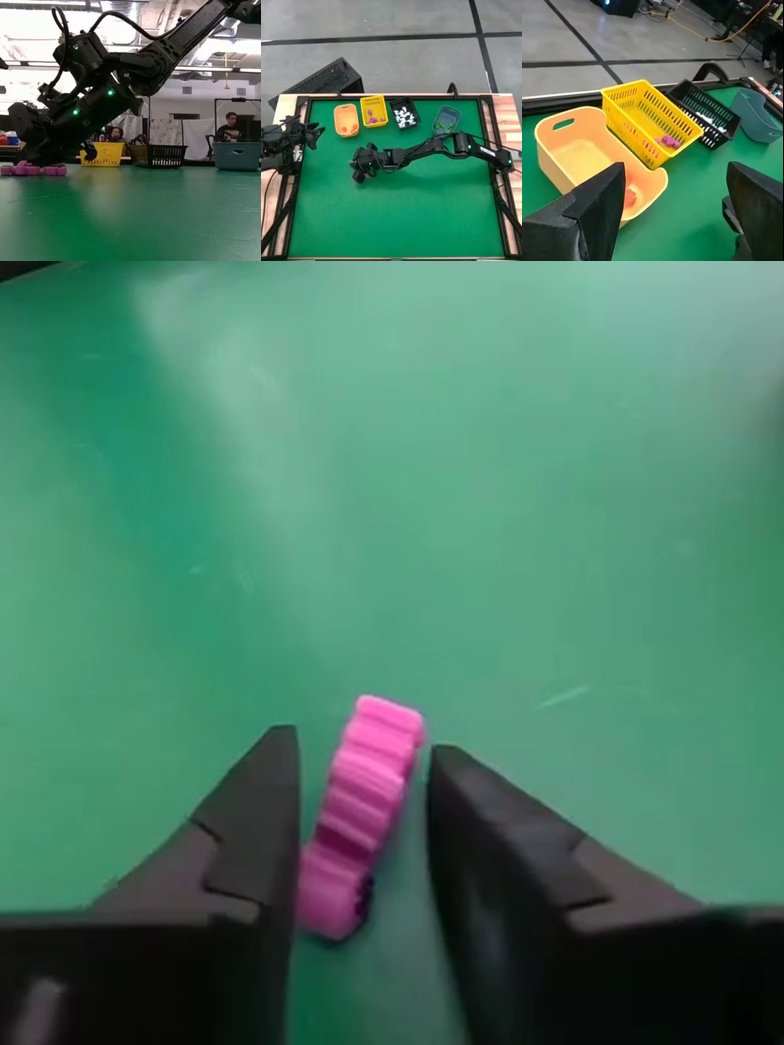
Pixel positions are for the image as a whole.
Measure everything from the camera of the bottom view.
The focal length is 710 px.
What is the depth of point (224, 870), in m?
0.067
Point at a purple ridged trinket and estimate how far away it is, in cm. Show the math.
Location: (353, 806)
Endpoints: (318, 935), (392, 703)
Size in the image = √((392 − 318)² + (935 − 703)²) = 244 px
Actual size ≈ 3.3 cm
Distance from the camera = focal length × actual size ÷ size in the image = 710 × 3.3 ÷ 244 = 9.6 cm
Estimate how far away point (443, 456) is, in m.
0.139
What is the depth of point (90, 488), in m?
0.147
